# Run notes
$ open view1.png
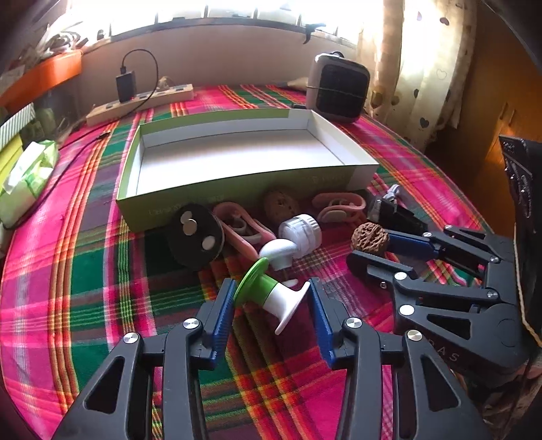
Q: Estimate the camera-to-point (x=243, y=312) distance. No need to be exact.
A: 0.12 m.
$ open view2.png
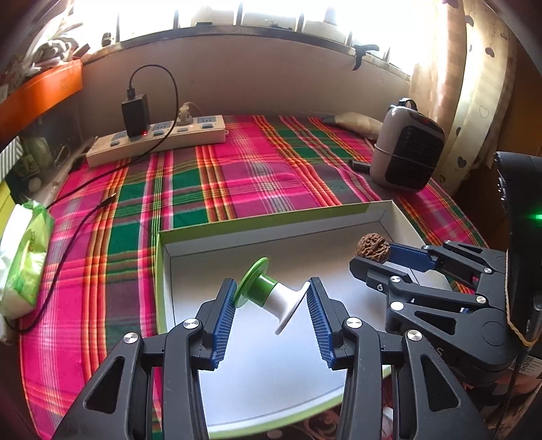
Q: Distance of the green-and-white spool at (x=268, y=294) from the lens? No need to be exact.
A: 0.10 m.
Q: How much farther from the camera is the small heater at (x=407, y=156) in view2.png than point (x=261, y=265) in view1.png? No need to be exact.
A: 0.13 m.
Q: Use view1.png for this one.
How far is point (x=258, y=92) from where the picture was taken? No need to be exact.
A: 0.44 m.
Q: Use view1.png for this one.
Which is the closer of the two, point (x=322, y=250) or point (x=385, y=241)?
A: Point (x=385, y=241).
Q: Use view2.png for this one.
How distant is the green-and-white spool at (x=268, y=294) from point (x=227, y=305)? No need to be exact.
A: 0.02 m.
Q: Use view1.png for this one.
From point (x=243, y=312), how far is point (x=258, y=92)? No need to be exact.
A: 0.50 m.
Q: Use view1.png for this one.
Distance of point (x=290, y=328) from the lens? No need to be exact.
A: 0.12 m.
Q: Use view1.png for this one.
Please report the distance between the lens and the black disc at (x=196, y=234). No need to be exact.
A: 0.13 m.
